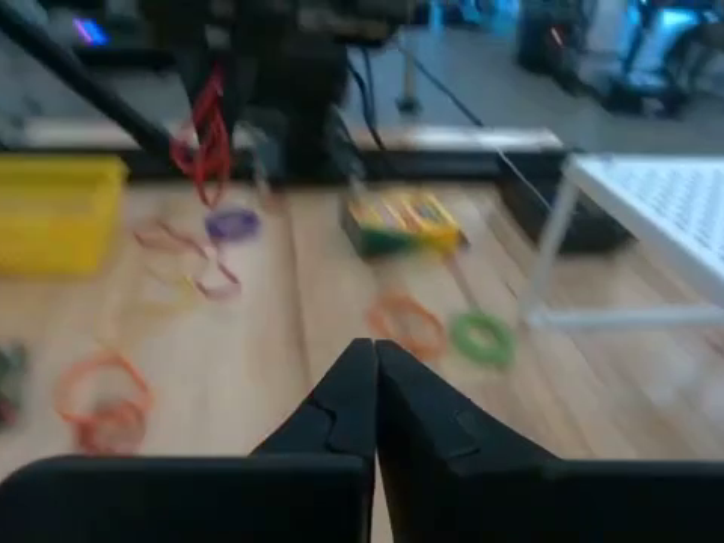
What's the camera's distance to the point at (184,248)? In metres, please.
About 0.441 m from the camera.
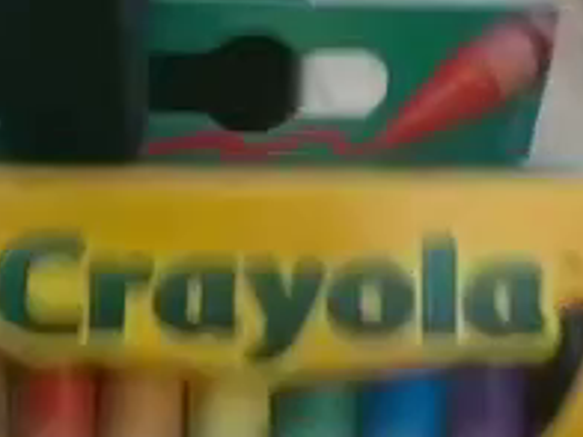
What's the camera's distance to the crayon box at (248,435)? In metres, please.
About 0.083 m from the camera.
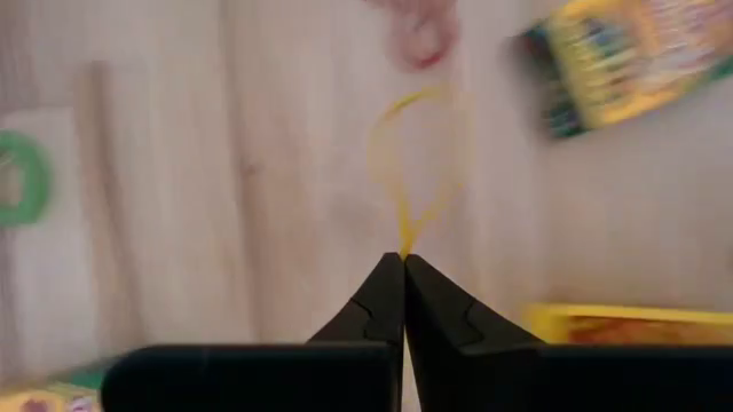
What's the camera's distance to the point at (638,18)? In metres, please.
About 0.199 m from the camera.
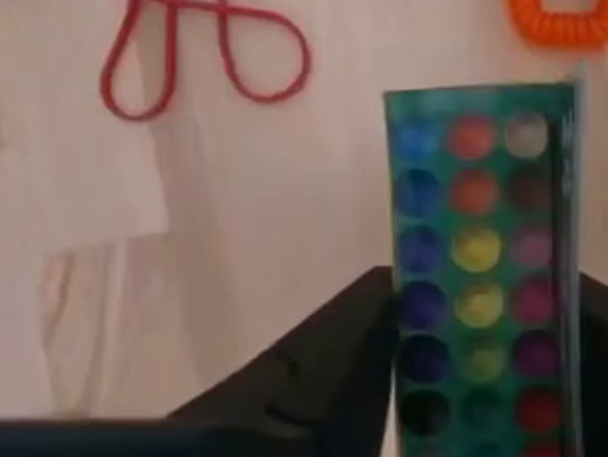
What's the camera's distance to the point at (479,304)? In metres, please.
About 0.090 m from the camera.
